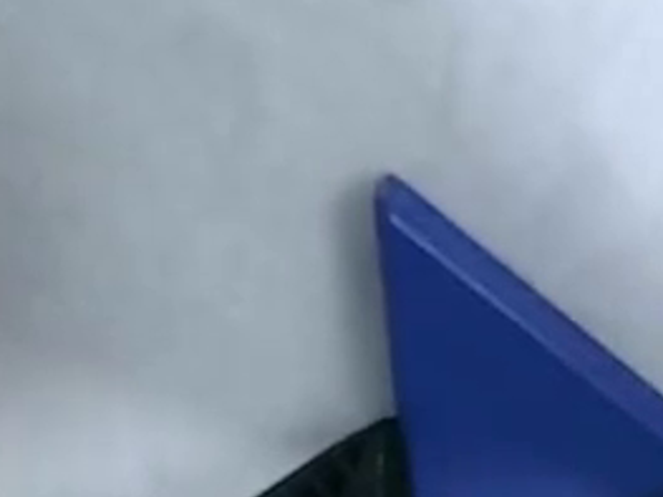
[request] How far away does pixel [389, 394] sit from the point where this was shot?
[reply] Pixel [389, 394] sits about 12.4 centimeters away.
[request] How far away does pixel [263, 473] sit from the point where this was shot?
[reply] Pixel [263, 473] sits about 13.0 centimeters away.
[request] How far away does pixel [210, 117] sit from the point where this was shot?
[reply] Pixel [210, 117] sits about 11.5 centimeters away.
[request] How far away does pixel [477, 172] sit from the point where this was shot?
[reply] Pixel [477, 172] sits about 11.3 centimeters away.
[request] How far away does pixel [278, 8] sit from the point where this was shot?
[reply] Pixel [278, 8] sits about 10.9 centimeters away.
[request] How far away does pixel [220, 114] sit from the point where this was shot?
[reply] Pixel [220, 114] sits about 11.4 centimeters away.
